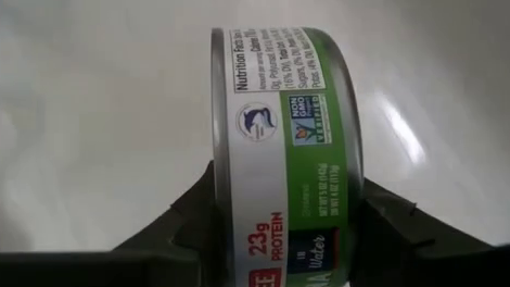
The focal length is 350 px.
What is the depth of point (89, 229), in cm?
37.2
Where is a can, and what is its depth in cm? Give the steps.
Location: (285, 121)
Endpoints: (215, 166), (360, 158)
Size in the image = √((360 − 215)² + (166 − 158)²) = 145 px
Actual size ≈ 3.3 cm
Distance = focal length × actual size ÷ size in the image = 350 × 3.3 ÷ 145 = 8.0 cm
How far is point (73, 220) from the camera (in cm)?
38.1
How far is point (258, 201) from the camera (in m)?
0.076
